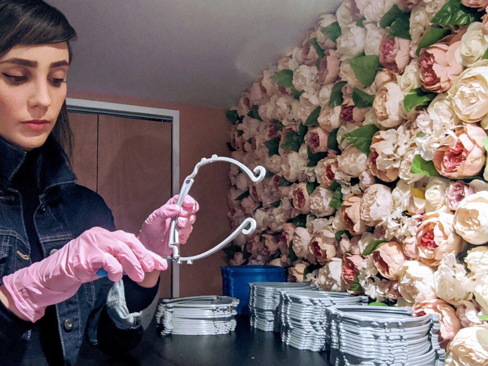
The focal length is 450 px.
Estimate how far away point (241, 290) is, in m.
1.530
